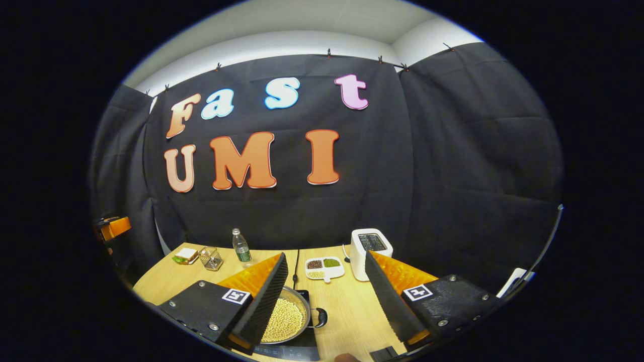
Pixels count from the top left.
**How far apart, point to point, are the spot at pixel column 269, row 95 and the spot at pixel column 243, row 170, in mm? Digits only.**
480

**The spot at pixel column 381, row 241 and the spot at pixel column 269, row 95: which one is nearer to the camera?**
spot at pixel column 381, row 241

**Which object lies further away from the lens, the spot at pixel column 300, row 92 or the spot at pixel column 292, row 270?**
spot at pixel column 300, row 92

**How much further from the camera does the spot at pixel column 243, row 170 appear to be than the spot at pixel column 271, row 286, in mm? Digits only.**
672

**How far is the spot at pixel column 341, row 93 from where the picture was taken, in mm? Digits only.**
775

